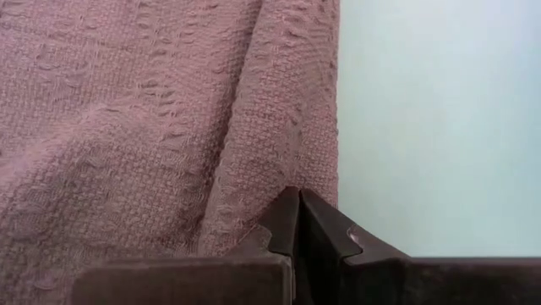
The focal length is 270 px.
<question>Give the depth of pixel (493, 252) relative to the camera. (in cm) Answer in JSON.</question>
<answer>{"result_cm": 12.4}</answer>
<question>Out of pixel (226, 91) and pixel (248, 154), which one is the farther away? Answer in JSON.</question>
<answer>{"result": "pixel (226, 91)"}</answer>
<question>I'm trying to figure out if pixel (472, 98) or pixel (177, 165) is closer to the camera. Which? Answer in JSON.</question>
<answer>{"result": "pixel (177, 165)"}</answer>
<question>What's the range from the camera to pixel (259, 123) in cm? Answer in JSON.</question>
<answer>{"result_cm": 10.1}</answer>
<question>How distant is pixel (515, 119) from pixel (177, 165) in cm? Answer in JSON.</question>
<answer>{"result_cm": 17.6}</answer>
